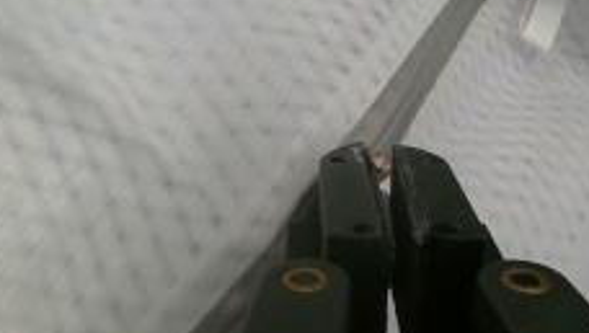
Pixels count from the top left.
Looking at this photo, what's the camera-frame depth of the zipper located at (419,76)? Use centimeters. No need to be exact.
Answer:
15
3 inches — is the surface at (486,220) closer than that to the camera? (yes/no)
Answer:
No.
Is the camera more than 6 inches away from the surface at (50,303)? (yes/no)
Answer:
No.
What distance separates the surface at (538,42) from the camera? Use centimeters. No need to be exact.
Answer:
17
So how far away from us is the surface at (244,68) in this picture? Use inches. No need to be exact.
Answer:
5
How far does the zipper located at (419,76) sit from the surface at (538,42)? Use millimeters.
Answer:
47
